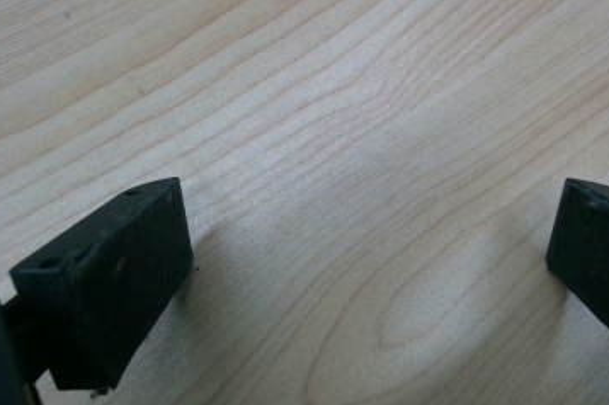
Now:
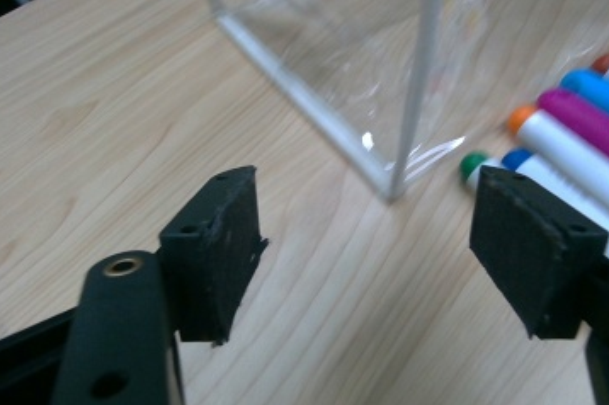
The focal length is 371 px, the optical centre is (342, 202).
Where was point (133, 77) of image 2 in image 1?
out of view
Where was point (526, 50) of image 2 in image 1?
out of view
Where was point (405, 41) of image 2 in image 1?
out of view
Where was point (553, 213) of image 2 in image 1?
on the gripper
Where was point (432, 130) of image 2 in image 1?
out of view
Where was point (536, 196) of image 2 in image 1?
on the gripper
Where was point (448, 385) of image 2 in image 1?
[543, 68]
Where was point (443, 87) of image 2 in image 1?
out of view
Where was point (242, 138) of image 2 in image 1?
out of view
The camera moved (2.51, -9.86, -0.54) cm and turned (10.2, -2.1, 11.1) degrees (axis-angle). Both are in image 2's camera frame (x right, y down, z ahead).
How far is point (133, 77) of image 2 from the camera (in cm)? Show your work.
Match in image 1: out of view, so can't triangulate
Estimated depth ≈ 24.1 cm
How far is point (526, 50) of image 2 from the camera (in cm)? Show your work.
Match in image 1: out of view, so can't triangulate
Estimated depth ≈ 21.2 cm
